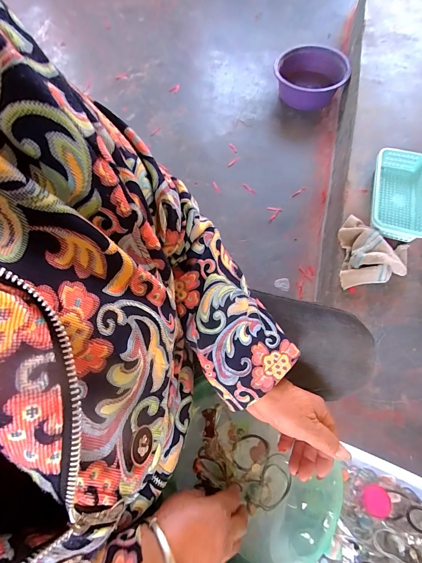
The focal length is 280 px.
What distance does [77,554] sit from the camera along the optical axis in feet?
0.526

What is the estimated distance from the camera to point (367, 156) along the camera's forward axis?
0.806m

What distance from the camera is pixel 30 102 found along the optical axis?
0.138 meters

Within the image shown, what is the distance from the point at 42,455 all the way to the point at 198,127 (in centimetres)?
139.0

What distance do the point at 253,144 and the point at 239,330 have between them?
1.014 m

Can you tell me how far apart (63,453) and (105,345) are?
69 mm

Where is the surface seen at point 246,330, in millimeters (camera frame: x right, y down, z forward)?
(40, 56, 317)

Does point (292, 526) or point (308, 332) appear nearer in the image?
point (308, 332)

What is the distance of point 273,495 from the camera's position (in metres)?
0.394

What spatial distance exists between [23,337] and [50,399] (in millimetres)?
27

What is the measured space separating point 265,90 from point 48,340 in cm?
139.9

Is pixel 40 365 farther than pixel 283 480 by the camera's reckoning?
No

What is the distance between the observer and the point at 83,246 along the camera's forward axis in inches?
6.86

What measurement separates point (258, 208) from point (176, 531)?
90.9 centimetres

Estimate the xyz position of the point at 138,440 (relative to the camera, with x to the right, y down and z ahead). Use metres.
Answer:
(-0.050, 0.109, 0.192)

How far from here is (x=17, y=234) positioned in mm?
149

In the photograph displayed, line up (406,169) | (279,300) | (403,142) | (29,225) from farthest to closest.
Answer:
(403,142) > (406,169) > (279,300) > (29,225)

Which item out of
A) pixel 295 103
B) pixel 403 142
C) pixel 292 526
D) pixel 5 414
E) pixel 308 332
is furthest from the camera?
pixel 295 103

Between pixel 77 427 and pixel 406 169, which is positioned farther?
pixel 406 169

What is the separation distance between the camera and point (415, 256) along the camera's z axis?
0.682 metres

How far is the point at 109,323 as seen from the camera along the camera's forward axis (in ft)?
0.592

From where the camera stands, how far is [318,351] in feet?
1.134

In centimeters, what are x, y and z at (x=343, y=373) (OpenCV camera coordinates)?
(16.2, 11.3, 34.1)
